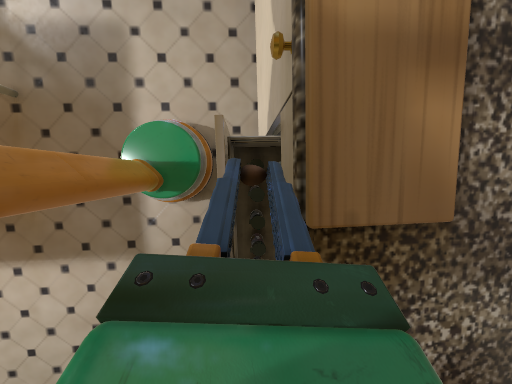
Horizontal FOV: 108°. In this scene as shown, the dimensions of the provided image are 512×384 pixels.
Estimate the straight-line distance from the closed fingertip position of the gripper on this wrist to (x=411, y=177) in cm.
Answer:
14.2

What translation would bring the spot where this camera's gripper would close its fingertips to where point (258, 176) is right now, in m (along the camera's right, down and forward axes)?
(0.004, 0.008, -0.012)

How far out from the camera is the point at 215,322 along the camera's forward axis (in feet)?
0.15

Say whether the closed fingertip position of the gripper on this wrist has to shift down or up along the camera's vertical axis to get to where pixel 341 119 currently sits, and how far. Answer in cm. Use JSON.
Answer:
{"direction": "up", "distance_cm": 4.1}

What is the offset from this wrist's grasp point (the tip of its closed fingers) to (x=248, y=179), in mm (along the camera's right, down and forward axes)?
(-4, 11, -13)

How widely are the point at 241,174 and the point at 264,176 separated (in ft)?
0.07

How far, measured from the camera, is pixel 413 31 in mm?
156

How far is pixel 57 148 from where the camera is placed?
1000 millimetres

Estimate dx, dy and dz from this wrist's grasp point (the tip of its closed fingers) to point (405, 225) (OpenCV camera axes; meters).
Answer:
(0.152, 0.054, 0.021)

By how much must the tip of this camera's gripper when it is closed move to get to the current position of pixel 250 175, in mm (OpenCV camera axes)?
(-3, 8, -14)

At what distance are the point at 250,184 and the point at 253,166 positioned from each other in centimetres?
1.5

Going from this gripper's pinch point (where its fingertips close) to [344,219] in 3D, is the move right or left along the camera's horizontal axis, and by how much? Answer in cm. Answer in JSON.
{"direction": "right", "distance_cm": 8.1}

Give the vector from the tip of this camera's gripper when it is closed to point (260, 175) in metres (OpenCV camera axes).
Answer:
(0.006, 0.007, -0.011)

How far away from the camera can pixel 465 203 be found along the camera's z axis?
0.623ft

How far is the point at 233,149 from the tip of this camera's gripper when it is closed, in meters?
0.45

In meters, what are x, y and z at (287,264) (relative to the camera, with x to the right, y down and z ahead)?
(0.010, 0.024, 0.062)

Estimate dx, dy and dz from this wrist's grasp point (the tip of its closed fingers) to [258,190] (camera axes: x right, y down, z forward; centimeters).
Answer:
(0.9, 1.7, 35.8)

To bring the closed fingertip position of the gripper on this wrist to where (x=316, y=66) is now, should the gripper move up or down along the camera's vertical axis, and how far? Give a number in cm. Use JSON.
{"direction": "up", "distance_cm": 8.2}

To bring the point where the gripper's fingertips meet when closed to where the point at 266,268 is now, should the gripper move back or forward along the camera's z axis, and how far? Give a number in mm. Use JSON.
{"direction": "back", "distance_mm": 106}
